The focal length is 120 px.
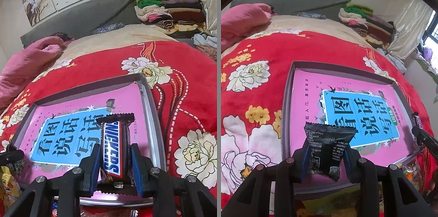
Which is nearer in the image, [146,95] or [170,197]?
[170,197]

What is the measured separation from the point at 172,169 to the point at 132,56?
1.252 feet

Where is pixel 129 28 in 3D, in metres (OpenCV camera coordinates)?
(0.211, -0.865, 1.114)

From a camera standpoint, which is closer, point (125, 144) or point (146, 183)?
point (146, 183)

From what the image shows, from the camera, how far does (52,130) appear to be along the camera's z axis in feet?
0.784

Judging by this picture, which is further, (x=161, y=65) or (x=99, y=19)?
(x=99, y=19)

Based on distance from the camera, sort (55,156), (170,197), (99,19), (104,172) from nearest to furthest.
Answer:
1. (170,197)
2. (104,172)
3. (55,156)
4. (99,19)

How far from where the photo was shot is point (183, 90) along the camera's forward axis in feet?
0.626

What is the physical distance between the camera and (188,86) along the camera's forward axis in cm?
19.3

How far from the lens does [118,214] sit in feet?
0.290

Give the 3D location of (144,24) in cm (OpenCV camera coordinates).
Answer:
(48.5, -121.6, 140.8)

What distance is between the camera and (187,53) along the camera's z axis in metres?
0.310

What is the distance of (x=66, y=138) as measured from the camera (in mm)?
207

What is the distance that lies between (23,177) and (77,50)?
3.026 feet

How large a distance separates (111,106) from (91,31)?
1.863 metres

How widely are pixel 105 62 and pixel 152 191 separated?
1.406 feet

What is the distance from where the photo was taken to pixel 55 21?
5.119ft

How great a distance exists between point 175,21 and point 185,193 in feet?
5.500

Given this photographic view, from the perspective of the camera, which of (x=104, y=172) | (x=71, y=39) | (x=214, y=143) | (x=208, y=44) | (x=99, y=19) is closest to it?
(x=104, y=172)

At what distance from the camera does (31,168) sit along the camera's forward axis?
17.9 centimetres

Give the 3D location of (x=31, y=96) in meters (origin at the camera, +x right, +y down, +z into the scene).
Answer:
(-0.307, -0.053, 0.423)

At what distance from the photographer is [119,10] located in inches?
56.27

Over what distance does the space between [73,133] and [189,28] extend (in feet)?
5.416
